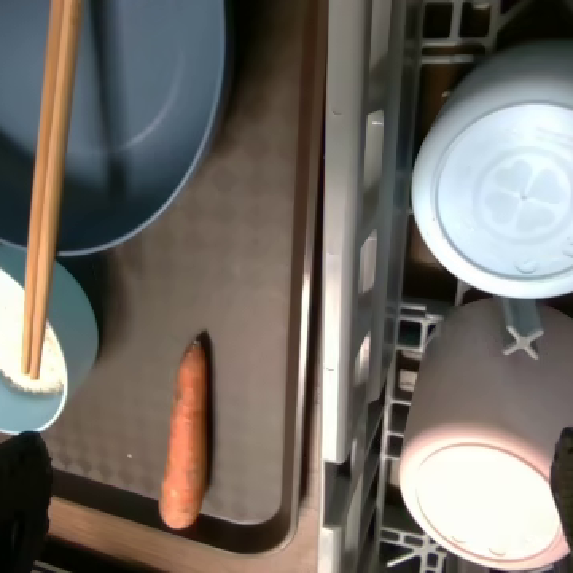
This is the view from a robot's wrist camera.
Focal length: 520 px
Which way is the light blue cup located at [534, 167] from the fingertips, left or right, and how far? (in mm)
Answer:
right: 68
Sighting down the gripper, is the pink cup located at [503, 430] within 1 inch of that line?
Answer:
No
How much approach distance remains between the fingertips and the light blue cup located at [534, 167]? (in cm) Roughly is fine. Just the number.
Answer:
7
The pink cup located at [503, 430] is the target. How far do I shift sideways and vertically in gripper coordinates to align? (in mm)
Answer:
right: 64, down: 33
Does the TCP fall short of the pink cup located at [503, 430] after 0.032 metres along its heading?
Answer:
Yes
